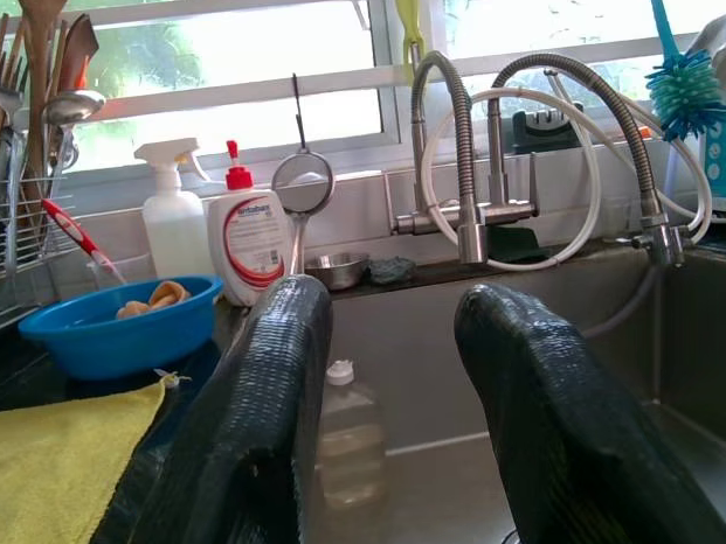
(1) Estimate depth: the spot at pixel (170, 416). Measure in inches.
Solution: Somewhere near 12.1 inches.
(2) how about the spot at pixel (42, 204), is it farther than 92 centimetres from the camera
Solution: no
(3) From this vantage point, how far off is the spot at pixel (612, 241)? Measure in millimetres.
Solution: Depth: 601 millimetres.
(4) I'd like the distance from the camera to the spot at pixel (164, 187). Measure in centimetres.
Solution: 54.0 centimetres from the camera.
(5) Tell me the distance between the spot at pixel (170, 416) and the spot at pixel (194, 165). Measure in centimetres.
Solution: Best guess: 32.7 centimetres.
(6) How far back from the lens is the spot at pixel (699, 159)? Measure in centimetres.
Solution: 59.4 centimetres from the camera.
